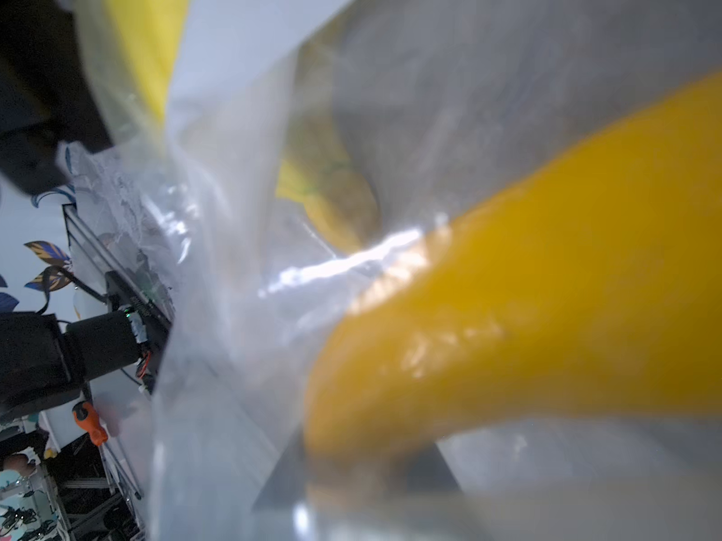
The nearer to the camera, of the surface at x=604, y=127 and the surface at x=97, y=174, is the surface at x=604, y=127.
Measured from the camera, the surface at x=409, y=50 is 11.9 cm away.
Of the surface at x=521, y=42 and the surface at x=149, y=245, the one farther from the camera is the surface at x=149, y=245.
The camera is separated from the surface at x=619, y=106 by 8.9 cm.
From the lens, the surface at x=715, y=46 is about 7.7 cm away.
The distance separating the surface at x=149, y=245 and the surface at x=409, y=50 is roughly 32.5 cm.
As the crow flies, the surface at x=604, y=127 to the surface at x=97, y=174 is 50.3 cm.
